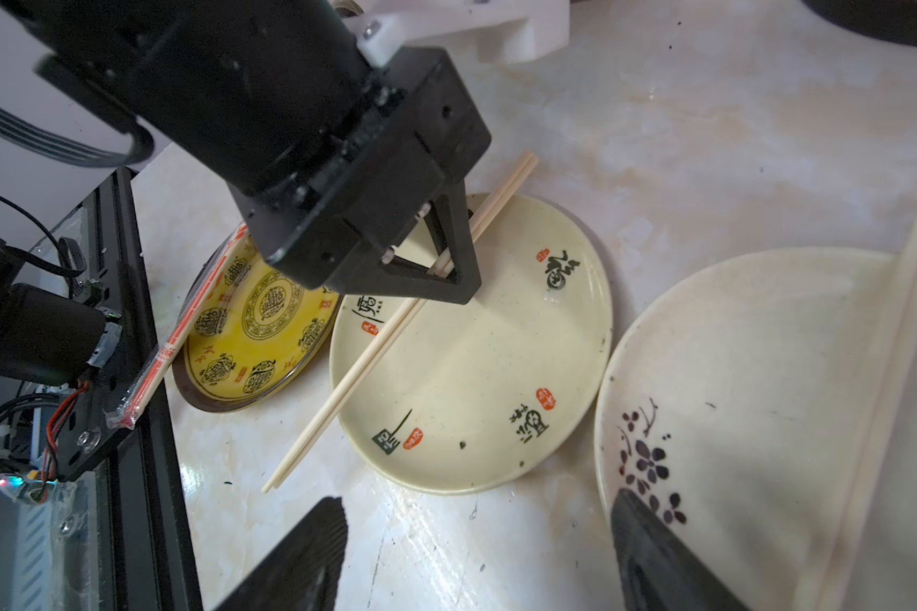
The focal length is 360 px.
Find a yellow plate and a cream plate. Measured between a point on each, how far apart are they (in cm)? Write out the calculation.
Yellow plate: pixel (262, 329), depth ≈ 25.5 cm
Cream plate: pixel (480, 390), depth ≈ 18.2 cm
Difference across the image ≈ 15.5 cm
Depth difference = 25.5 - 18.2 = 7.3 cm
Distance = √(difference across the image² + depth difference²) = √(15.5² + 7.3²) = 17.1 cm
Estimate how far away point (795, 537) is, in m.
0.12
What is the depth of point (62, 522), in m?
0.24
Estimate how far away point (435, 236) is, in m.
0.17
